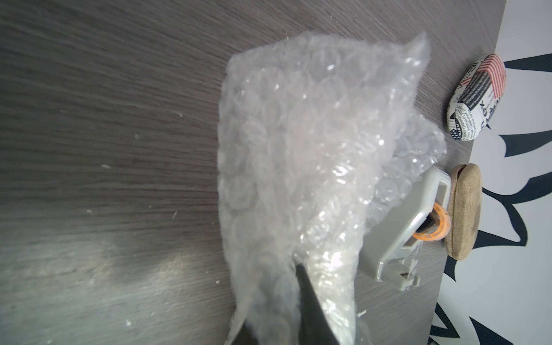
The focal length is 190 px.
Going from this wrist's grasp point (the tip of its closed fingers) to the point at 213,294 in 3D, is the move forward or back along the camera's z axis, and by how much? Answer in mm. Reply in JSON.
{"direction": "forward", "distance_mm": 25}

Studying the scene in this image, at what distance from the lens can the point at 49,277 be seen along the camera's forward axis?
0.08m

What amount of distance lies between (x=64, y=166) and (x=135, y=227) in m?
0.04

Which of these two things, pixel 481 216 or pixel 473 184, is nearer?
pixel 473 184

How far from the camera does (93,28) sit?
0.244ft

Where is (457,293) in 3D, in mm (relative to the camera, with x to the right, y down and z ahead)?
(369, 241, 396)

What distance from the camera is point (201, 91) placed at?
9.7 cm

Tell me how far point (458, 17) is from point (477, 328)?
51.6 centimetres

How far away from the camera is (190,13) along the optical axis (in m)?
0.09

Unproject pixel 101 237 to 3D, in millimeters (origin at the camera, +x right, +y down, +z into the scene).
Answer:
(-79, 29, 86)

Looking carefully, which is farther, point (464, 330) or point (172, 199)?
point (464, 330)

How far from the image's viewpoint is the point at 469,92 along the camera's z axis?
245mm

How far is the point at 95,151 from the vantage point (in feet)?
0.26

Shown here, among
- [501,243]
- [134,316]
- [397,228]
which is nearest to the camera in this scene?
[134,316]

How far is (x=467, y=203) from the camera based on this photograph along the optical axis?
27.3 centimetres

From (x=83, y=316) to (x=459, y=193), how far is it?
15.58 inches

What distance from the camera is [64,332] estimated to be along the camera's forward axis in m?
0.09

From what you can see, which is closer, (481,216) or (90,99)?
(90,99)

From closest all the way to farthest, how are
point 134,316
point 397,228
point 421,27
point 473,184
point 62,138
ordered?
point 62,138 < point 134,316 < point 397,228 < point 421,27 < point 473,184

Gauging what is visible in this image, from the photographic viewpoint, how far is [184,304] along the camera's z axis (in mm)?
111

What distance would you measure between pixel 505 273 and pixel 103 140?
0.59m

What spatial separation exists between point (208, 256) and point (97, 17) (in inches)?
4.51

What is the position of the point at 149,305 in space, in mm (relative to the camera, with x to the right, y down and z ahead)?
(-68, 68, 101)

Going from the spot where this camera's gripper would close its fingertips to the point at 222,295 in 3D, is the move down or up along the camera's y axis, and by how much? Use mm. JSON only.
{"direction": "down", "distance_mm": 26}

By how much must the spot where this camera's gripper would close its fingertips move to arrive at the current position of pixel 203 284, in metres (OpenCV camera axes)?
(-0.045, 0.015, 0.020)

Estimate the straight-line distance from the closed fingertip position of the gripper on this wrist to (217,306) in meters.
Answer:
0.06

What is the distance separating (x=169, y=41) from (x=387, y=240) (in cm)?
20.4
